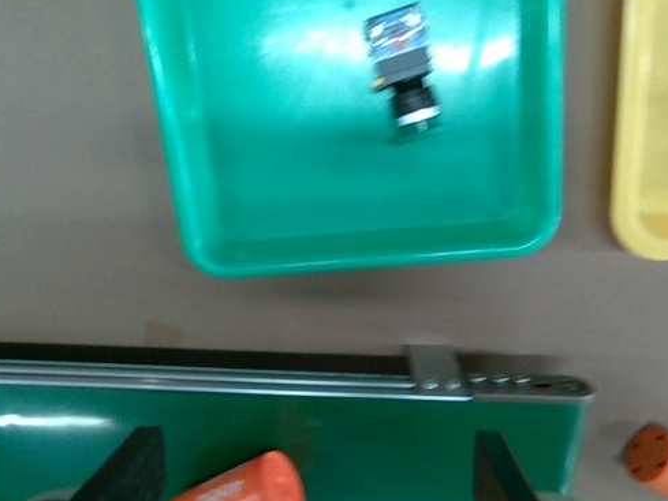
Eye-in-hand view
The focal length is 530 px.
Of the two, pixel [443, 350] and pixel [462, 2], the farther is pixel [443, 350].
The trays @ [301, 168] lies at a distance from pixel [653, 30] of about 24 cm.
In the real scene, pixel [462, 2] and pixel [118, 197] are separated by 27 cm, point to point.
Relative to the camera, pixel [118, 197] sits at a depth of 38 cm.
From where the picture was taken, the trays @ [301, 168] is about 37 cm away.
